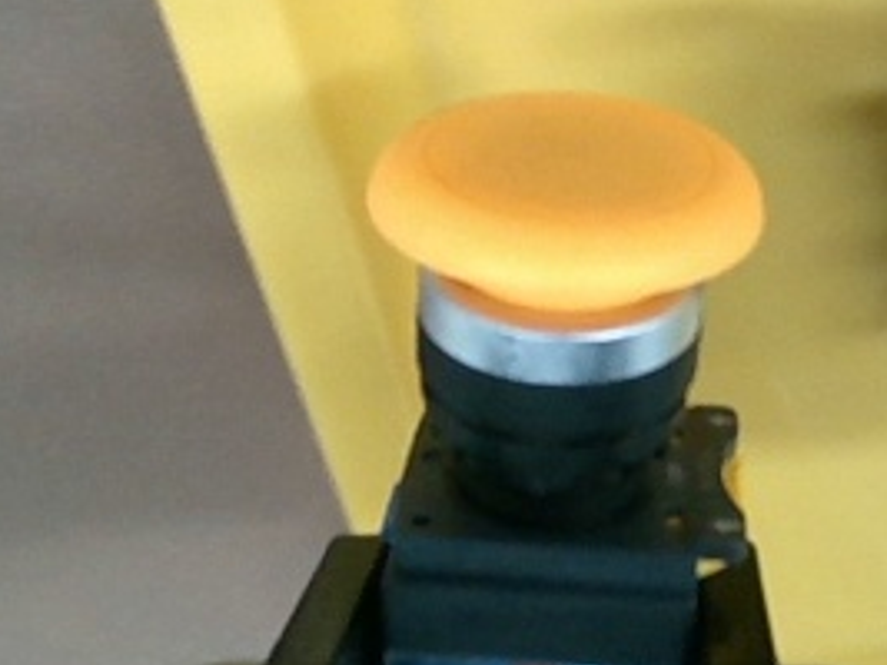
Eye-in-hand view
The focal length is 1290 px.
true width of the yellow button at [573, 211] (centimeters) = 4
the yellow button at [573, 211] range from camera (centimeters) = 12
